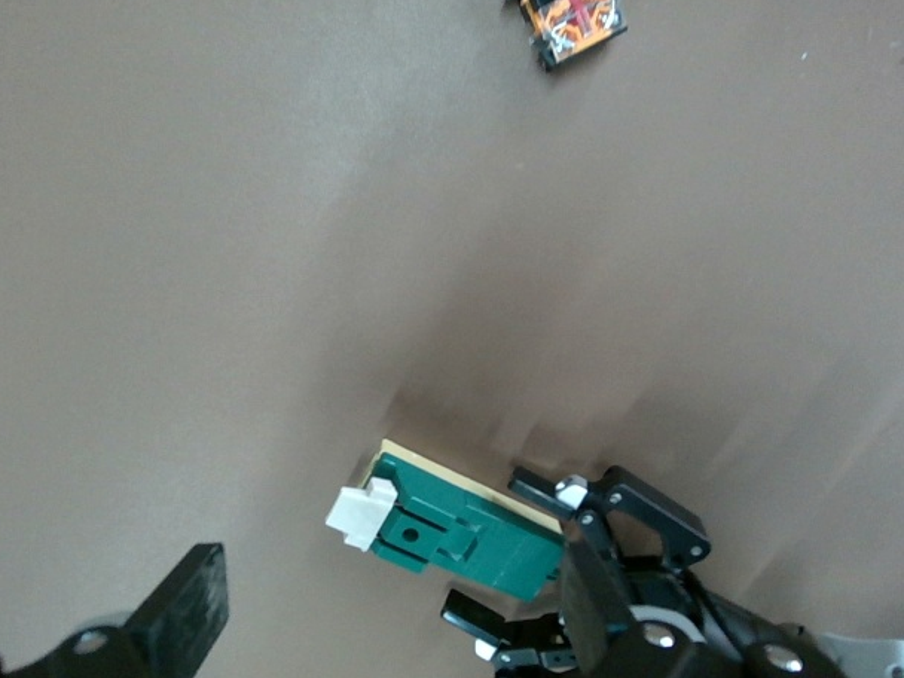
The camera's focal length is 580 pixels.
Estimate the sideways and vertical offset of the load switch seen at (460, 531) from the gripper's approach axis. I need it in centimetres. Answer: Shift 2.8 cm to the right and 5.6 cm down.
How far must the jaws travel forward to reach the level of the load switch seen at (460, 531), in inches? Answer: About 5.7 in along the axis.
